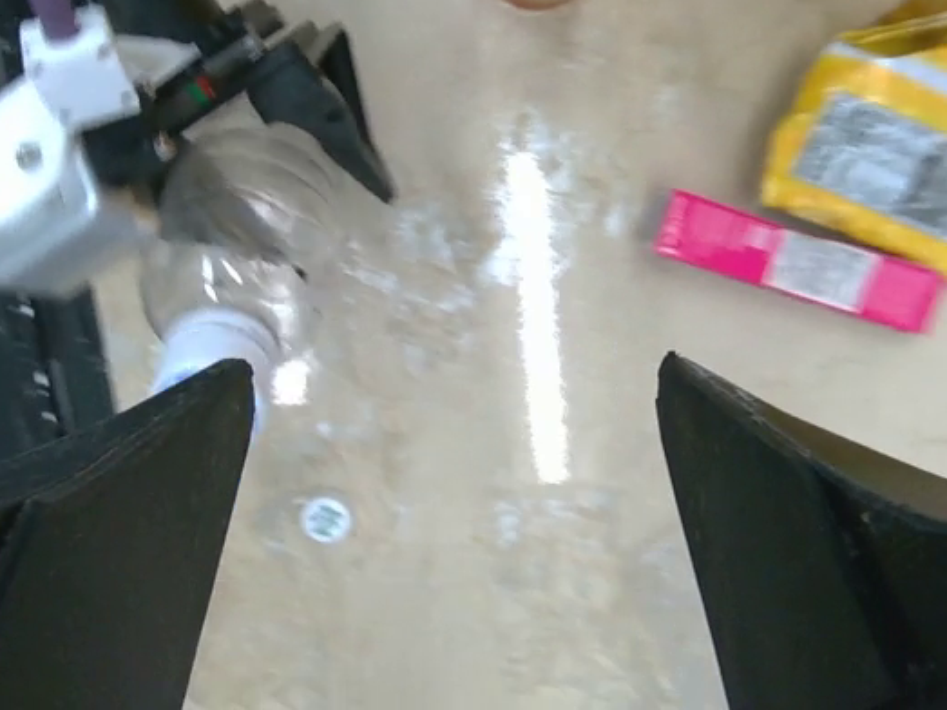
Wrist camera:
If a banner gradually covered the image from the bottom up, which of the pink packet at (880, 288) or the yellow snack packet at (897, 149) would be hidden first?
the pink packet
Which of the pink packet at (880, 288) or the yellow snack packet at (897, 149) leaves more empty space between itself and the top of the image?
the pink packet
